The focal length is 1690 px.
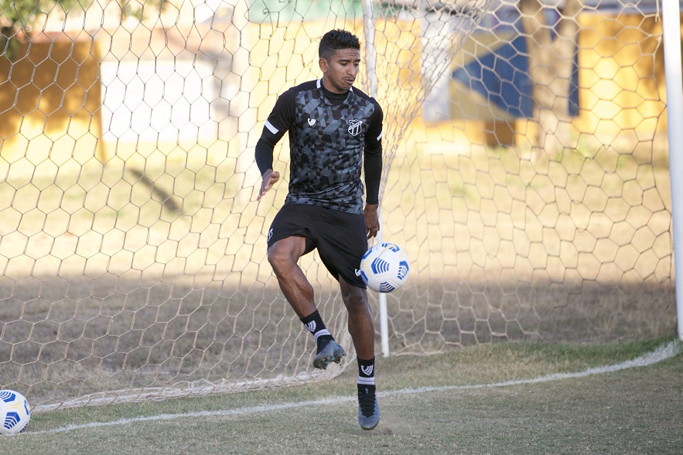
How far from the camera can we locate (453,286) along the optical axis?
59.3ft

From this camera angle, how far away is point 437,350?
13.5 metres

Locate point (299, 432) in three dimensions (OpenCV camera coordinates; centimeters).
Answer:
(-21, 103, 845)

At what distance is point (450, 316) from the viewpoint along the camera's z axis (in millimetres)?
15852

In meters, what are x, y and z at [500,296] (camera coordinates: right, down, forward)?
(1.61, 0.70, 17.05)

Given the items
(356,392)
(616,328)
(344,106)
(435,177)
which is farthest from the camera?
(435,177)

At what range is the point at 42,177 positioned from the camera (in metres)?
27.1

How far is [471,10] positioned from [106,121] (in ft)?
54.5

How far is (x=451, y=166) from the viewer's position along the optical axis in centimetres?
2791

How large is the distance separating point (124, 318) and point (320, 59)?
6.44 metres

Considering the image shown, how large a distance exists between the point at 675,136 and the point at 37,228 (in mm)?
12518

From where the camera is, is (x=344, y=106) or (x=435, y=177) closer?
(x=344, y=106)

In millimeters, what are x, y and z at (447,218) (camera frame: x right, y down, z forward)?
(1606, -135, 25641)

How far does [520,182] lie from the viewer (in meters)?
29.1

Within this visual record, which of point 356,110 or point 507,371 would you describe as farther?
point 507,371

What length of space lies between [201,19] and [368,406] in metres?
29.5

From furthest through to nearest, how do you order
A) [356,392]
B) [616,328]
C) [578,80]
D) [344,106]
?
[578,80], [616,328], [356,392], [344,106]

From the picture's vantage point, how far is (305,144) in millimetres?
8609

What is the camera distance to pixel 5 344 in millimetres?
13078

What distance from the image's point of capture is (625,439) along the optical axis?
8.27 meters

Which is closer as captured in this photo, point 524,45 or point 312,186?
point 312,186

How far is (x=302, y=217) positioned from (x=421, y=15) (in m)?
5.13

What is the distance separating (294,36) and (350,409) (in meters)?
6.13
